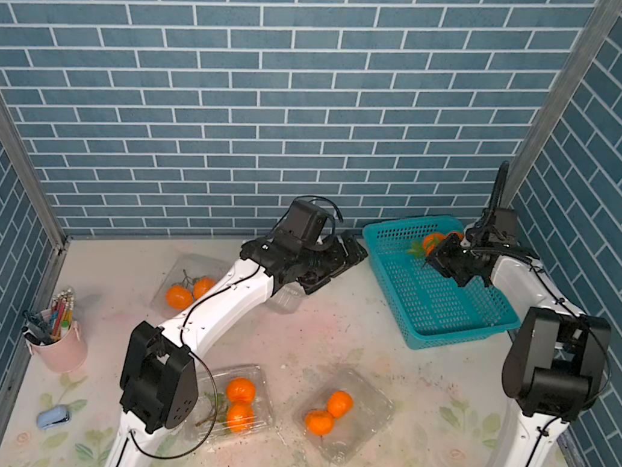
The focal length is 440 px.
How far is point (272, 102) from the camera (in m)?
0.962
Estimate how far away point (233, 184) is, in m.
1.128
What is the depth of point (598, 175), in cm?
85.7
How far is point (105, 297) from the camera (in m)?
1.097
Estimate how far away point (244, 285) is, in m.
0.629
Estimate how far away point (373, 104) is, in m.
0.967
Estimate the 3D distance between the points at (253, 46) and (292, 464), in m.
0.819
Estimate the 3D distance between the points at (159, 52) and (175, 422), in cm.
71.3
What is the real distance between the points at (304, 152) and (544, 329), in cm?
66.3
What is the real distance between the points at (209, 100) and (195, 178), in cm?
21.3
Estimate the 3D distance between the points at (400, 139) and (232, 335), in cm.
60.7
